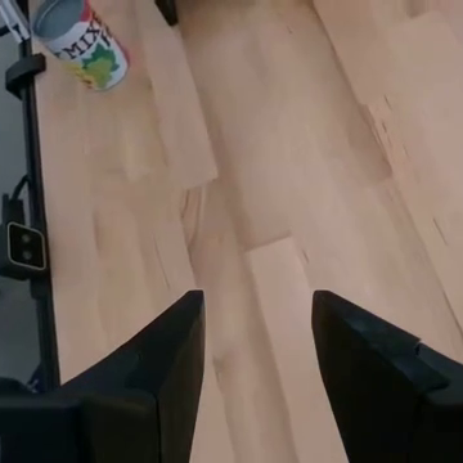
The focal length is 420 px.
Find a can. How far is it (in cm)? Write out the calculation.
Pixel: (71, 31)
Edges: (60, 59), (104, 25)
Apparent size = sqrt((104 - 60)^2 + (59 - 25)^2) = 56 px
Real size: about 5.6 cm
Distance = focal length * real size / apparent size = 420 * 5.6 / 56 = 42.0 cm
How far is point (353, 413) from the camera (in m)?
0.081
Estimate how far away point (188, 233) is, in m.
0.385
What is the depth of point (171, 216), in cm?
39.6
